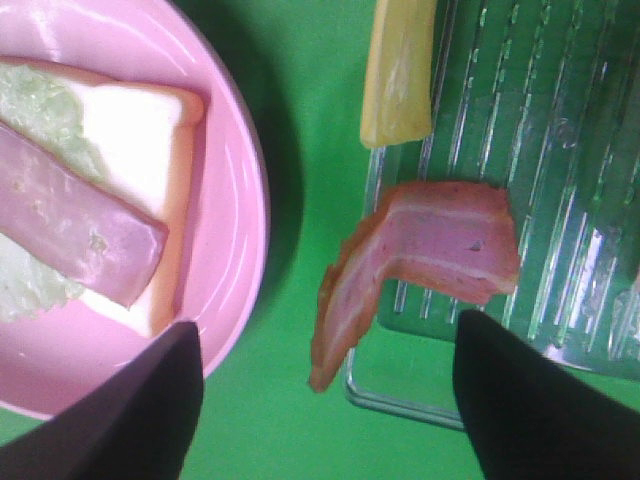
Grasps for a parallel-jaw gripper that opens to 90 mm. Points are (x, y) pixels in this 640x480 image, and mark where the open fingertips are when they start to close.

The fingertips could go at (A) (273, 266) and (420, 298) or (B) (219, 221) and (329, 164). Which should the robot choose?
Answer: A

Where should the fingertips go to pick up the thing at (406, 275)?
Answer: [[286, 281], [401, 304]]

